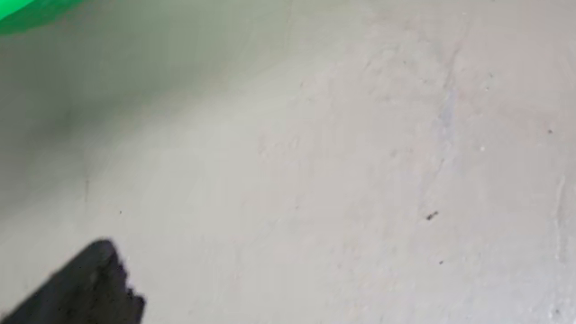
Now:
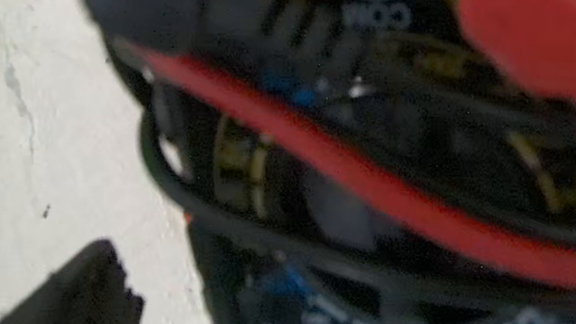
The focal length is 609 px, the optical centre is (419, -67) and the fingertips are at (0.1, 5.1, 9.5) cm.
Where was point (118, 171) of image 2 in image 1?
[525, 209]
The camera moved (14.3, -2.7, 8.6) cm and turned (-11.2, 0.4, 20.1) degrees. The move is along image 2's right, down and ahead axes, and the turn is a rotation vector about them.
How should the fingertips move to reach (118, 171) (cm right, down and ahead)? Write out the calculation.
Same point in image 1: (525, 209)
Lens distortion: small
Corrected for the turn = (525, 209) rotated by (11.2, -0.4, -20.1) degrees = (578, 30)
Disparity in x = 578 - 118 = 460 px
Pixels from centre = 578 - 419 = 159 px
Depth = (focal length * move right - pixels from centre * move ahead) / disparity = (609 * 14.3 - 159 * 8.6) / 460 = (8708.7 - 1367.4) / 460 = 7341.3 / 460 = 16.0 cm
Right of the camera ≈ -7.9 cm
Down from the camera ≈ 5.8 cm
Offset = (right, down, depth) - fingertips = (-7.9, 5.8, 16.0) - (0.1, 5.1, 9.5) = (-8.0, 0.7, 6.5) cm
Between the fingers? no
